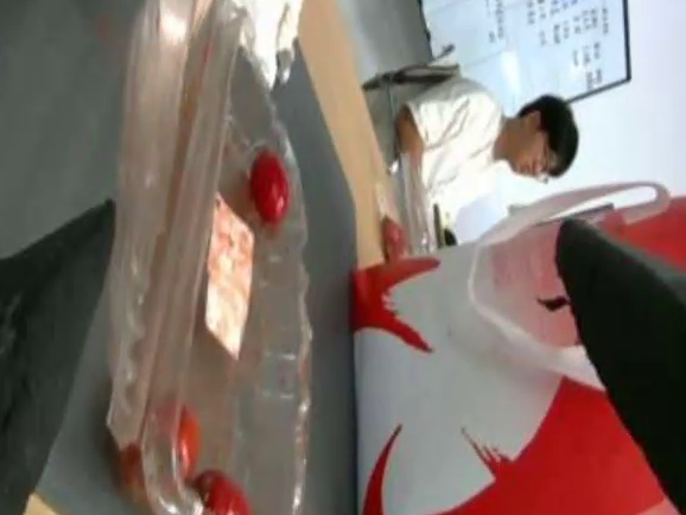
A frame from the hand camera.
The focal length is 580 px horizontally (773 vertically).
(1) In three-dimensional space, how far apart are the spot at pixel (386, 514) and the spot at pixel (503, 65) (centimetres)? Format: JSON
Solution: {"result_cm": 317.8}
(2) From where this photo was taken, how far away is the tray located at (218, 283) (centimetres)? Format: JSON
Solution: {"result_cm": 23.7}
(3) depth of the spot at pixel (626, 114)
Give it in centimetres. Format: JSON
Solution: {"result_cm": 317.6}
